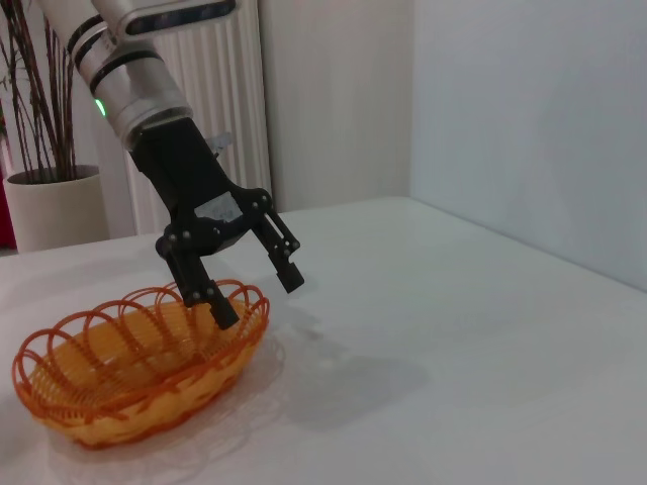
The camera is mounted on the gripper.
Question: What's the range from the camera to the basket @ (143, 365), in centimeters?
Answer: 43.5 centimeters.

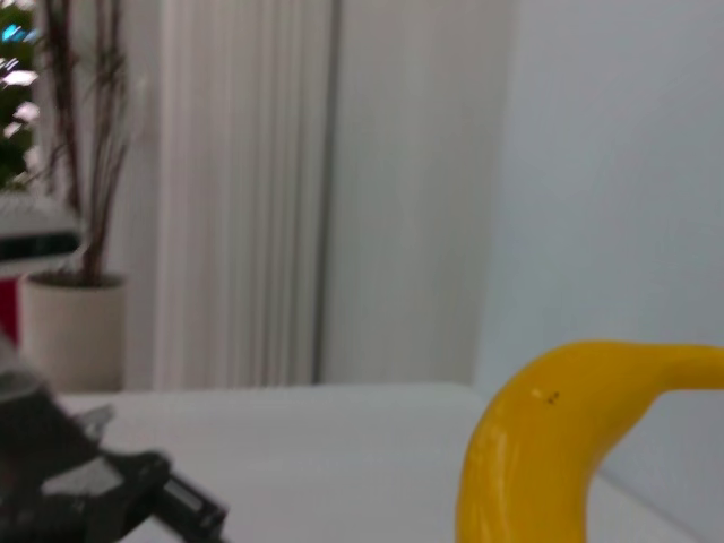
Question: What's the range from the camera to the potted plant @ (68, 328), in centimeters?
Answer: 187.7 centimeters.

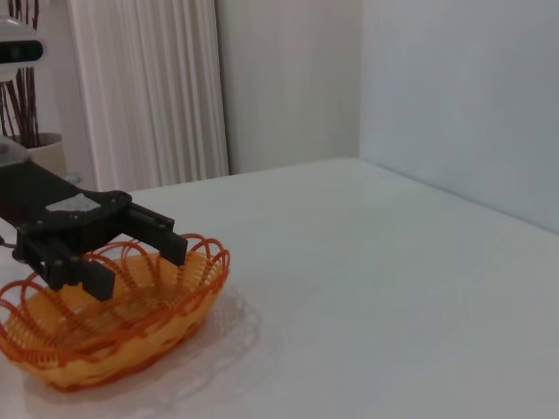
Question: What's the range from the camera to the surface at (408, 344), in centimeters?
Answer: 39.3 centimeters.

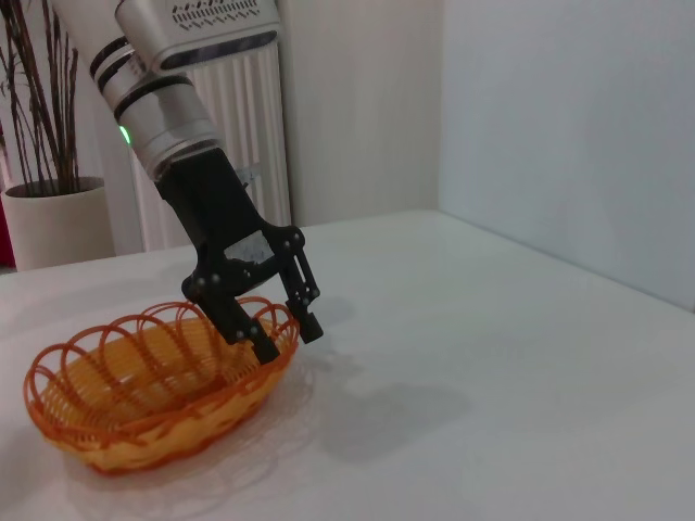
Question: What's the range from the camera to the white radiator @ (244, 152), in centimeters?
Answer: 169.4 centimeters.

